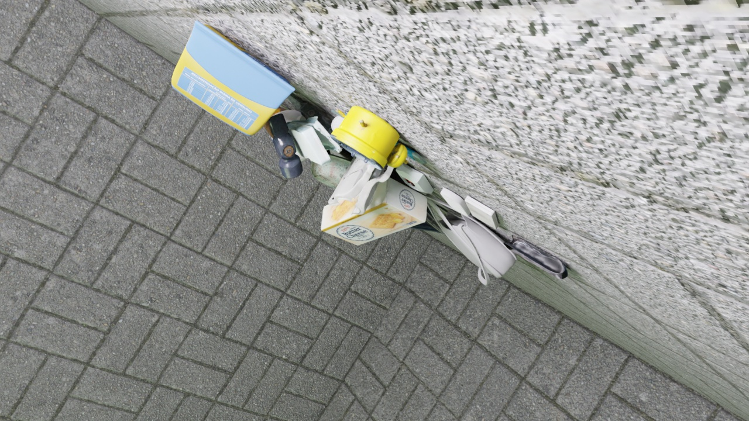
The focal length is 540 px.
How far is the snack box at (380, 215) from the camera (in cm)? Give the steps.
Endpoints: (322, 230), (424, 195)
True size ≈ 21.5 cm
Size in pixels = √((424 − 322)² + (230 − 195)²) = 108 px
Distance from the camera = focal length × true size / size in pixels = 540 × 21.5 / 108 = 107.5 cm
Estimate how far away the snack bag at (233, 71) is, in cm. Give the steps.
Endpoints: (182, 50), (272, 114)
True size ≈ 16.5 cm
Size in pixels = √((272 − 182)² + (114 − 50)²) = 110 px
Distance from the camera = focal length × true size / size in pixels = 540 × 16.5 / 110 = 81.0 cm
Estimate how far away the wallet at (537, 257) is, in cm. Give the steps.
Endpoints: (507, 242), (567, 276)
True size ≈ 12.4 cm
Size in pixels = √((567 − 507)² + (276 − 242)²) = 69 px
Distance from the camera = focal length × true size / size in pixels = 540 × 12.4 / 69 = 97.0 cm
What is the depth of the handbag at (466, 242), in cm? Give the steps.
Endpoints: (442, 191), (506, 272)
True size ≈ 22.1 cm
Size in pixels = √((506 − 442)² + (272 − 191)²) = 103 px
Distance from the camera = focal length × true size / size in pixels = 540 × 22.1 / 103 = 115.9 cm
